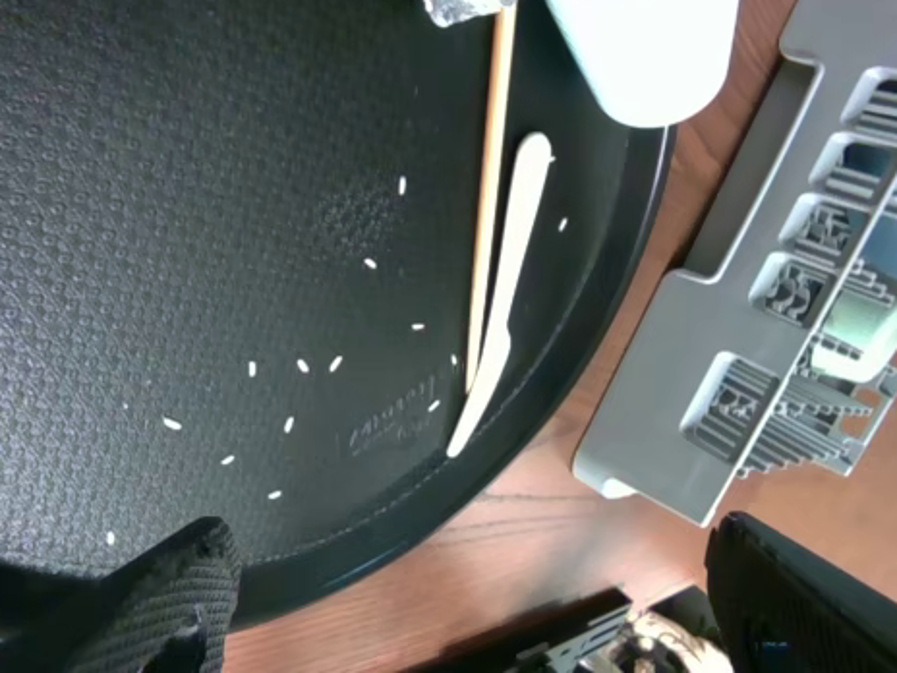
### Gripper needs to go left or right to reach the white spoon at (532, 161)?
It's right for the white spoon at (532, 161).

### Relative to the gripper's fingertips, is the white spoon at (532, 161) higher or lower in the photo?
In the photo, the white spoon at (532, 161) appears higher than the gripper's fingertips.

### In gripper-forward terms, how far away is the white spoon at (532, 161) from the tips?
217 mm along the approach axis.

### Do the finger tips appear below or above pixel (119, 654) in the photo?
The finger tips appear above pixel (119, 654) in the photo.

